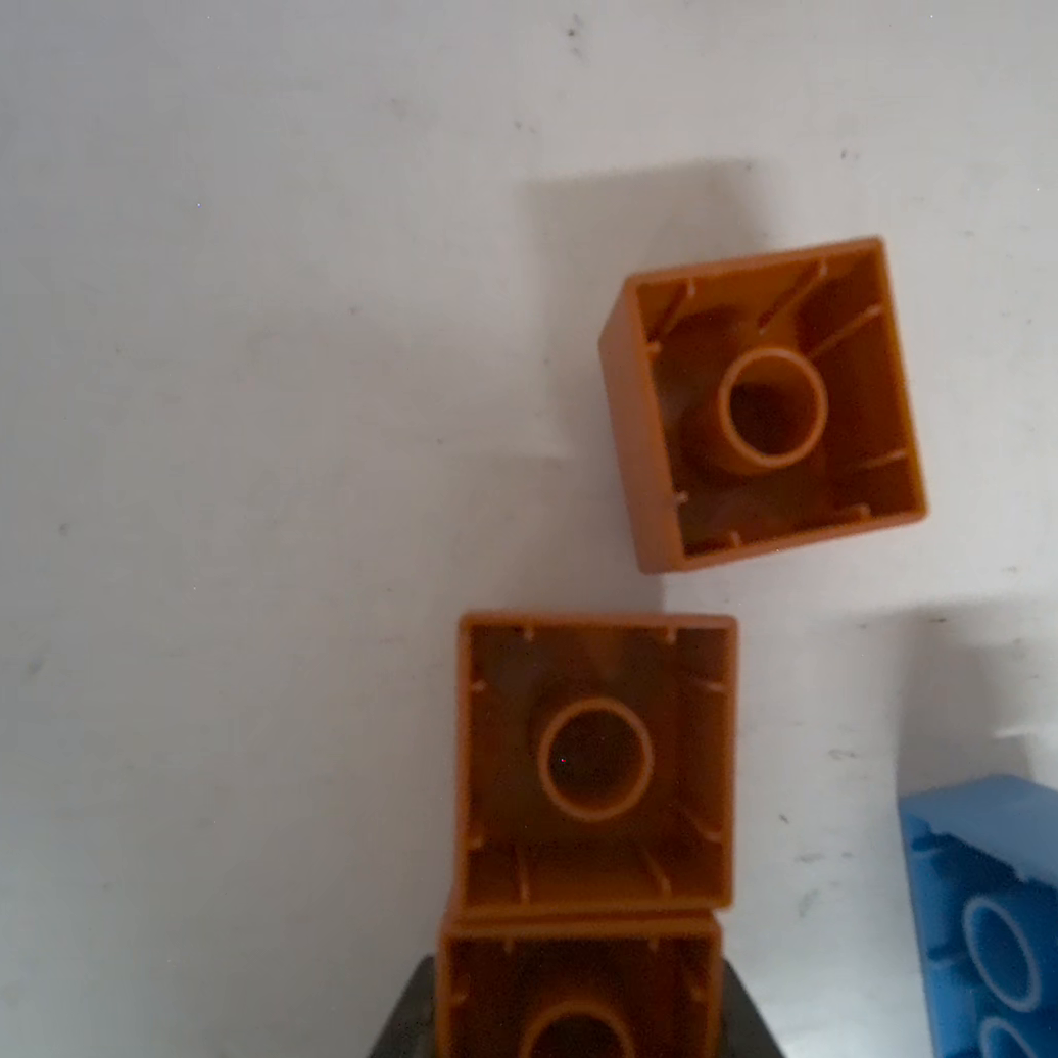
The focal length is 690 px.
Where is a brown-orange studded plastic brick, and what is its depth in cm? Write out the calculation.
Location: (754, 376)
Edge pixels: (735, 259), (783, 548)
Apparent span = sqrt((783 - 735)**2 + (548 - 259)**2) = 293 px
Physical span ~ 3.6 cm
Distance from the camera = focal length * physical span / apparent span = 690 * 3.6 / 293 = 8.5 cm
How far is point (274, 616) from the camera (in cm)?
9.5
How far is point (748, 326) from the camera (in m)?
0.095
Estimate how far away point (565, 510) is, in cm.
10.0
